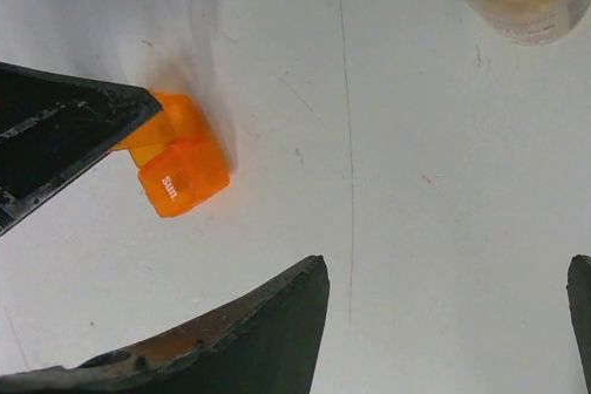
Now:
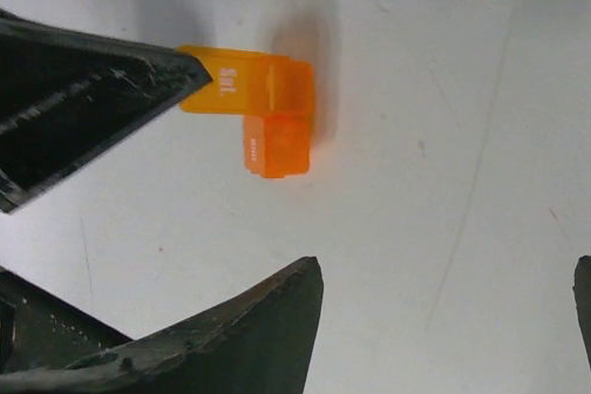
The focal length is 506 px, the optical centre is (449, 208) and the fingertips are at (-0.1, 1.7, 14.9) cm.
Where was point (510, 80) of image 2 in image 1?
[356, 71]
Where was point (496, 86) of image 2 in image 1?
[346, 80]
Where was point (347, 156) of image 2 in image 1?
[237, 181]
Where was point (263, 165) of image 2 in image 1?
[169, 202]
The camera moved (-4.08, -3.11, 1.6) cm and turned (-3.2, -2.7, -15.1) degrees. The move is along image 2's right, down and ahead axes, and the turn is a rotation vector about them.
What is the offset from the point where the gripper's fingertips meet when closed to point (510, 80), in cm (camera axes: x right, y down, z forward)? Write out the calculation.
Same point in image 1: (356, 71)
Lens distortion: small
Corrected for the turn = (356, 71) rotated by (3.2, 2.7, 15.1) degrees = (422, 25)
Parallax in x = 422 - 510 = -88 px
Pixels from centre = 422 - 449 = -27 px
Depth = (focal length * move right - pixels from centre * move ahead) / parallax = (506 * (-4.08) - (-27) * 1.6) / (-88) = (-2064.48 - (-43.2)) / (-88) = -2021.28 / (-88) = 23.0 cm
Right of the camera = (x - centre x) * depth / focal length = (510 - 449) * 23.0 / 506 = 2.8 cm
Down from the camera = (y - centre y) * depth / focal length = (80 - 208) * 23.0 / 506 = -5.8 cm
From the fingertips = (right, down, depth) - fingertips = (2.8, -5.8, 23.0) - (-0.1, 1.7, 14.9) = (2.9, -7.5, 8.1) cm
Between the fingers? no
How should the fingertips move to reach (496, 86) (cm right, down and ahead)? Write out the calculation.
Same point in image 1: (346, 80)
Lens distortion: small
Corrected for the turn = (346, 80) rotated by (3.2, 2.7, 15.1) degrees = (410, 31)
Parallax in x = 410 - 496 = -86 px
Pixels from centre = 410 - 449 = -39 px
Depth = (focal length * move right - pixels from centre * move ahead) / parallax = (506 * (-4.08) - (-39) * 1.6) / (-86) = (-2064.48 - (-62.4)) / (-86) = -2002.08 / (-86) = 23.3 cm
Right of the camera = (x - centre x) * depth / focal length = (496 - 449) * 23.3 / 506 = 2.2 cm
Down from the camera = (y - centre y) * depth / focal length = (86 - 208) * 23.3 / 506 = -5.6 cm
From the fingertips = (right, down, depth) - fingertips = (2.2, -5.6, 23.3) - (-0.1, 1.7, 14.9) = (2.3, -7.3, 8.4) cm
Between the fingers? no
